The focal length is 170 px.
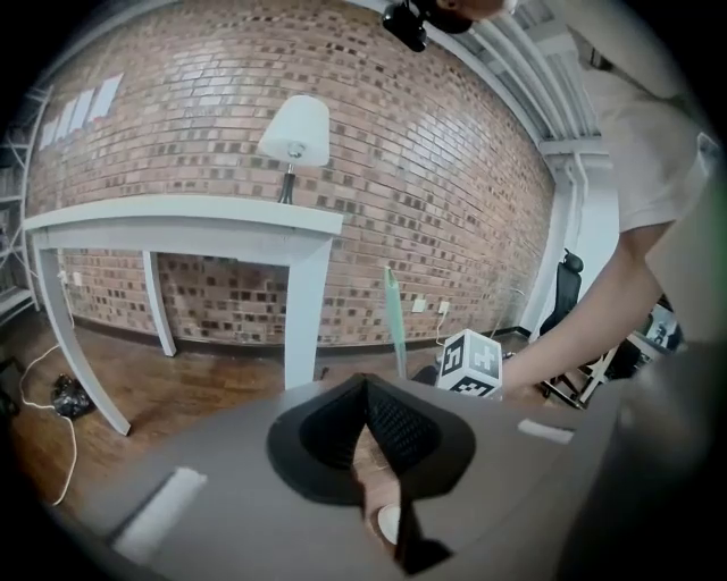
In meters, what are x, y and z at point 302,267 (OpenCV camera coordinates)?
(-0.081, -0.031, 0.223)

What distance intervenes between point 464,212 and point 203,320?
169.5 centimetres

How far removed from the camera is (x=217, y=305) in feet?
2.310

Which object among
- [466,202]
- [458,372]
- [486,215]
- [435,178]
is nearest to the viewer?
[458,372]

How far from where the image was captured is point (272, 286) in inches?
30.46

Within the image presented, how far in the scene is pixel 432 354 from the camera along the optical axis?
4.157 ft

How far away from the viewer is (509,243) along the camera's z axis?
133.0 cm

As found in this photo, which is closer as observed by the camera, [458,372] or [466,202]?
[458,372]

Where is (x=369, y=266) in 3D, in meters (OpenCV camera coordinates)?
(0.038, -0.129, 0.915)

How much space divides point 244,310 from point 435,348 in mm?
1403

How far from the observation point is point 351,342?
1.050 m

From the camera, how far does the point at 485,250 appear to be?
3.989 feet

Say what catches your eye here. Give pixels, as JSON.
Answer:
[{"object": "lamp", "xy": [295, 132]}, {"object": "broom", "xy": [392, 311]}]

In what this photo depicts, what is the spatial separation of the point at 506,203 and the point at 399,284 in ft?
4.147

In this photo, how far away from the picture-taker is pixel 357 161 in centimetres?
70.3

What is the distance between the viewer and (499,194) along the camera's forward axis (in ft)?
3.553

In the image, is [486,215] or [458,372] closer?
[458,372]

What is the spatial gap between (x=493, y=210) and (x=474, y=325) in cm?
107.4
